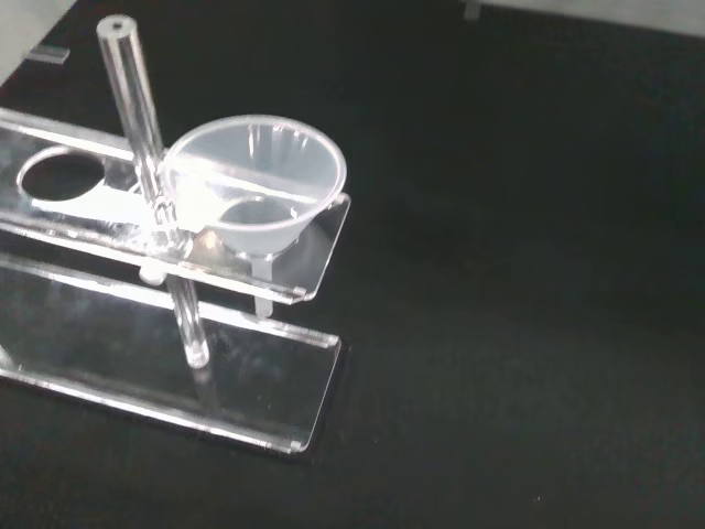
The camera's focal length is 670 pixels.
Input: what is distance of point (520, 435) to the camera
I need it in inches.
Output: Approximately 19.1 in.
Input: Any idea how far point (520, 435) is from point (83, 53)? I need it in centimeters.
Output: My estimate is 59.6 cm.
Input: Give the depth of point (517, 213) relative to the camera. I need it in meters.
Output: It's about 0.624 m away.
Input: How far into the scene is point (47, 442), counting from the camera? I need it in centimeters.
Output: Somewhere near 46.4 cm.
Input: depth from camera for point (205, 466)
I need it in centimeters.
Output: Close to 45.9 cm.
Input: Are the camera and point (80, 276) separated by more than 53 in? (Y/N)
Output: N
